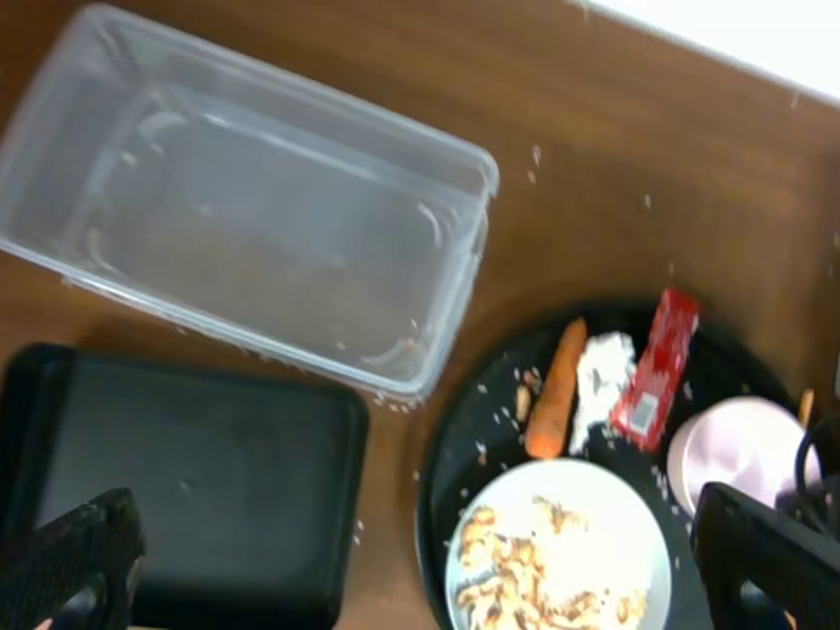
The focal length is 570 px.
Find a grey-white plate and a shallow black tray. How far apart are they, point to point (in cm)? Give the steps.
Grey-white plate: at (643, 524), depth ≈ 47.3 cm
Shallow black tray: at (161, 473), depth ≈ 44.3 cm
Gap across the image ≈ 39.2 cm
Depth gap = 47.3 − 44.3 = 3.0 cm
Distance = √(gap across the image² + depth gap²) = √(39.2² + 3.0²) = 39.3 cm
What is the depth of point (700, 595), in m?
0.482
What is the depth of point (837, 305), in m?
0.551
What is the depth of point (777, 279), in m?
0.547
